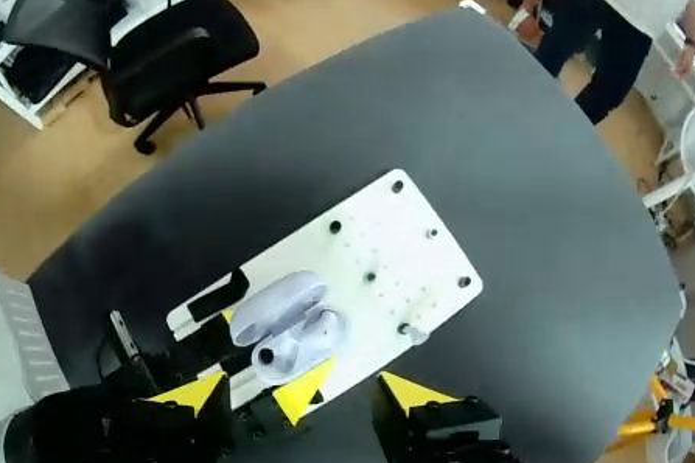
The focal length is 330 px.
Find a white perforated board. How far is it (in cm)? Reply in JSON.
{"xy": [391, 236], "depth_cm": 32.7}
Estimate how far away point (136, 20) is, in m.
1.206
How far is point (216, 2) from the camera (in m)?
0.864
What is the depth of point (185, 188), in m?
0.353
